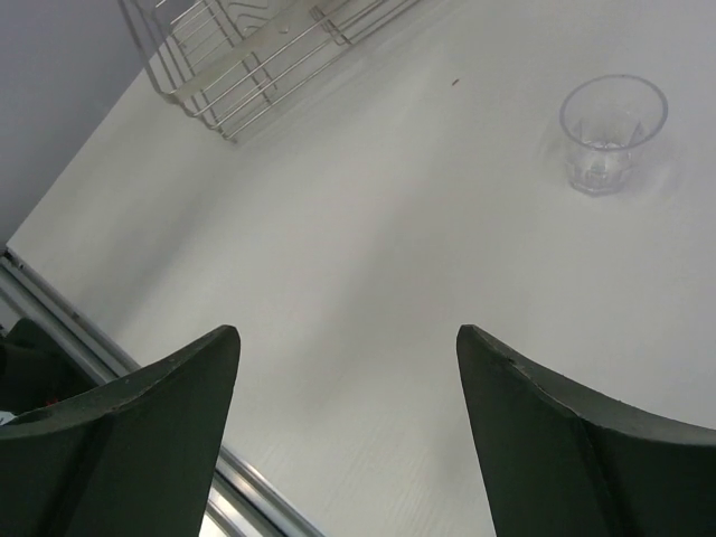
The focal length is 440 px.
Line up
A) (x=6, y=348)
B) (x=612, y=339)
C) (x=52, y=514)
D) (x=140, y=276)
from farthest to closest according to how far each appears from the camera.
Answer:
1. (x=140, y=276)
2. (x=6, y=348)
3. (x=612, y=339)
4. (x=52, y=514)

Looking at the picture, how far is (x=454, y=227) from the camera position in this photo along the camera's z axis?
0.375m

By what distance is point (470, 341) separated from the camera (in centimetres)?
13.2

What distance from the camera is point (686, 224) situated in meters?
0.313

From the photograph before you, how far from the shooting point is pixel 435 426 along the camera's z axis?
1.045 feet

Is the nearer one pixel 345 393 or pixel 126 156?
pixel 345 393

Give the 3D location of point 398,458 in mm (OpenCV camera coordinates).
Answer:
(30, 136, 319)

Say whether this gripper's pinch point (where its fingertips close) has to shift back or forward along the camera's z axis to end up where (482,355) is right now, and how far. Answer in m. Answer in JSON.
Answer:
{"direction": "back", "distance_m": 0.028}

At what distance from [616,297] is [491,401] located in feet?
0.815

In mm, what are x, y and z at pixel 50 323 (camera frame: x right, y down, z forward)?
(-352, 59, 497)

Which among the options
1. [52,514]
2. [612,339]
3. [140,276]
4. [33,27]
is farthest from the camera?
[33,27]

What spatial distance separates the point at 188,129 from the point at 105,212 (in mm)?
148

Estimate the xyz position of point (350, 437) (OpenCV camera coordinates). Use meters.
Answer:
(-0.006, 0.128, 0.337)

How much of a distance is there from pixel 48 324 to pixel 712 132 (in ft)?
2.191

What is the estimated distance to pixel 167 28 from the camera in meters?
0.658

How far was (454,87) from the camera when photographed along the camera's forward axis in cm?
43.4

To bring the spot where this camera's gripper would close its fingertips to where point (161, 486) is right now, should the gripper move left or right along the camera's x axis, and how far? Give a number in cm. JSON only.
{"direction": "left", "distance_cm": 3.6}

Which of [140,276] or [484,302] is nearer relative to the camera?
[484,302]

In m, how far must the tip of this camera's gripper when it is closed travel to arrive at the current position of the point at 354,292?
0.235

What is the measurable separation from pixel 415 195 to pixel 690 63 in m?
0.250

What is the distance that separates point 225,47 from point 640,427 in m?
0.653

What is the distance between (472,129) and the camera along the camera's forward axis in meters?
0.407

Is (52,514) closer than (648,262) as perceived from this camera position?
Yes

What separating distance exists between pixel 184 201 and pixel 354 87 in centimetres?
23.2

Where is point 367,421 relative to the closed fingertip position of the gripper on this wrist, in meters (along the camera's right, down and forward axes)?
(0.011, 0.095, 0.188)

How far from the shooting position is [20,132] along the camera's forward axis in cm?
60.7

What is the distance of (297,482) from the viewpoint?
0.338 meters
